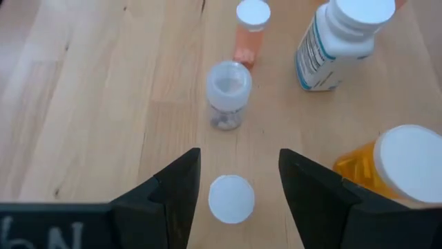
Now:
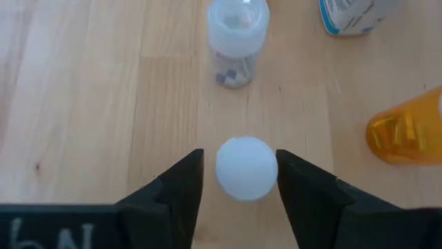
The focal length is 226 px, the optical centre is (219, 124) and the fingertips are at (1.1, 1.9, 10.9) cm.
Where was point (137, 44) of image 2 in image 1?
[148, 90]
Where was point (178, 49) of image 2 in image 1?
[181, 97]
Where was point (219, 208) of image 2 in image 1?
[209, 230]
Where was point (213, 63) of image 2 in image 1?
[209, 111]
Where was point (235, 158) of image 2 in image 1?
[225, 190]
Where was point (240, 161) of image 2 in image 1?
[228, 193]
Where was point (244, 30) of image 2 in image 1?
[233, 93]
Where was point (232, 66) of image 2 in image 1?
[224, 114]
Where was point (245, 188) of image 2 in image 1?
[231, 213]
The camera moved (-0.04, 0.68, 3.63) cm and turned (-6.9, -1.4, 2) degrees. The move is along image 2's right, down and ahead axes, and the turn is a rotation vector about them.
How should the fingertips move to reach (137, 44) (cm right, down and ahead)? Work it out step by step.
Same point in image 1: (148, 90)
Lens distortion: small
Corrected for the turn = (148, 90) rotated by (6.9, 1.4, -2) degrees = (151, 64)
Parallax in y = 64 - 44 = 20 px
Pixels from centre = 64 - 124 = -60 px
Depth = (focal length * move down - pixels from centre * move ahead) / parallax = (226 * 0.68 - (-60) * 3.63) / 20 = (153.68 - (-217.8)) / 20 = 371.48 / 20 = 18.6 cm
Right of the camera = (x - centre x) * depth / focal length = (137 - 219) * 18.6 / 226 = -6.7 cm
Down from the camera = (y - centre y) * depth / focal length = (44 - 124) * 18.6 / 226 = -6.6 cm
Offset = (right, down, depth) - fingertips = (-6.7, -6.6, 18.6) - (1.1, 1.9, 10.9) = (-7.8, -8.5, 7.7) cm
Between the fingers? no
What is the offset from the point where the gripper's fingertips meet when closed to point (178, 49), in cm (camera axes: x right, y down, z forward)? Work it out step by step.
Same point in image 1: (181, 97)
Lens distortion: small
Corrected for the turn = (181, 97) rotated by (6.9, 1.4, -2) degrees = (184, 70)
Parallax in y = 70 - 49 = 21 px
Pixels from centre = 70 - 124 = -54 px
Depth = (focal length * move down - pixels from centre * move ahead) / parallax = (226 * 0.68 - (-54) * 3.63) / 21 = (153.68 - (-196.02)) / 21 = 349.7 / 21 = 16.7 cm
Right of the camera = (x - centre x) * depth / focal length = (178 - 219) * 16.7 / 226 = -3.0 cm
Down from the camera = (y - centre y) * depth / focal length = (49 - 124) * 16.7 / 226 = -5.5 cm
Offset = (right, down, depth) - fingertips = (-3.0, -5.5, 16.7) - (1.1, 1.9, 10.9) = (-4.1, -7.4, 5.8) cm
Between the fingers? no
